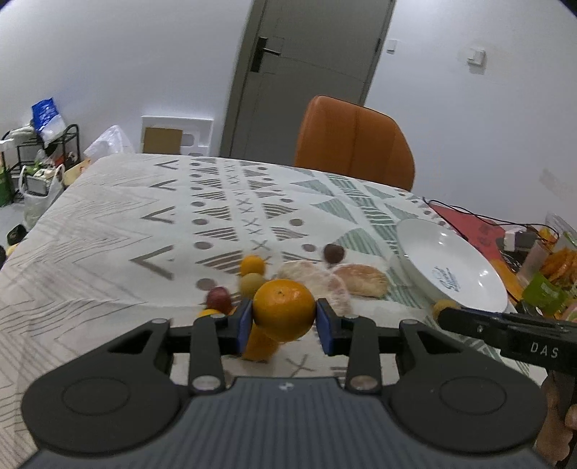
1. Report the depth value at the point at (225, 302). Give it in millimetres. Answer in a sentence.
The depth of the point at (225, 302) is 209 millimetres.
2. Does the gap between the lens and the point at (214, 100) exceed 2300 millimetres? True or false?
false
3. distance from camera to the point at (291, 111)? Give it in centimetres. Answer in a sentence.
Measured from the camera, the point at (291, 111) is 158.9 centimetres away.
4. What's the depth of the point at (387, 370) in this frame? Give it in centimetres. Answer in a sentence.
Seen from the camera, the point at (387, 370) lies at a depth of 20.4 centimetres.
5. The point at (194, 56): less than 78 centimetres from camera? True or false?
false
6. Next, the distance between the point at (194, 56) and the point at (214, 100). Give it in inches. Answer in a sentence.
The Euclidean distance from the point at (194, 56) to the point at (214, 100) measures 12.5 inches.
